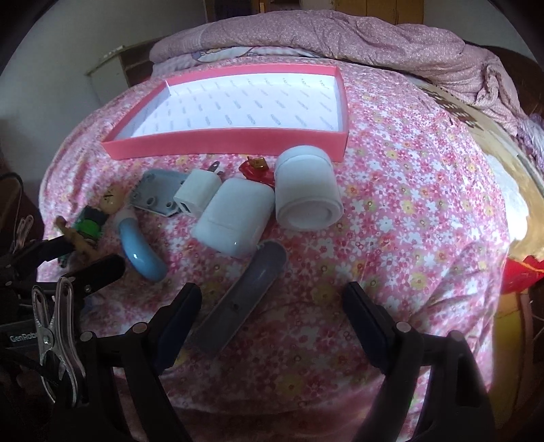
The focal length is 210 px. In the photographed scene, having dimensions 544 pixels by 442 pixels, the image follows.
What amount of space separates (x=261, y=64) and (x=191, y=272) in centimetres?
28.4

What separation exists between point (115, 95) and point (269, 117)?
1554mm

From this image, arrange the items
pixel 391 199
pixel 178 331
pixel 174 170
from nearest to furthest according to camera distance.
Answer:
pixel 178 331
pixel 391 199
pixel 174 170

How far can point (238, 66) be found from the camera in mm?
235

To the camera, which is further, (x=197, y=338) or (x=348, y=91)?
(x=348, y=91)

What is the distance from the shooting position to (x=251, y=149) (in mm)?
170

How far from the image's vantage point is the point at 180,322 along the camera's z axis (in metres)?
0.082

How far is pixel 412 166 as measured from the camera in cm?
15.9

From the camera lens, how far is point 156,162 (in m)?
0.191

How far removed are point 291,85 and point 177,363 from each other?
0.324m

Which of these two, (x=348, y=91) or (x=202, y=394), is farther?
(x=348, y=91)

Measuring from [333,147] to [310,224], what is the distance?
0.221 feet

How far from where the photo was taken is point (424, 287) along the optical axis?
108 mm

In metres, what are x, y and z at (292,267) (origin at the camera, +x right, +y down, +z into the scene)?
(0.013, 0.025, 0.133)

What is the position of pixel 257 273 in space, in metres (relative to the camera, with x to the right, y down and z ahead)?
(-0.008, 0.025, 0.116)

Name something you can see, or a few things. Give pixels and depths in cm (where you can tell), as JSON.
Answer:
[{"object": "pink tray", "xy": [224, 143], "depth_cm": 16.7}, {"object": "white jar", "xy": [306, 190], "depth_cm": 11.5}, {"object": "crumpled pink quilt", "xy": [374, 37]}, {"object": "white case", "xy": [235, 218], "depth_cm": 13.2}]

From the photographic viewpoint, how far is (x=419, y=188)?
14.8 centimetres

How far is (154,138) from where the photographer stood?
0.168 meters
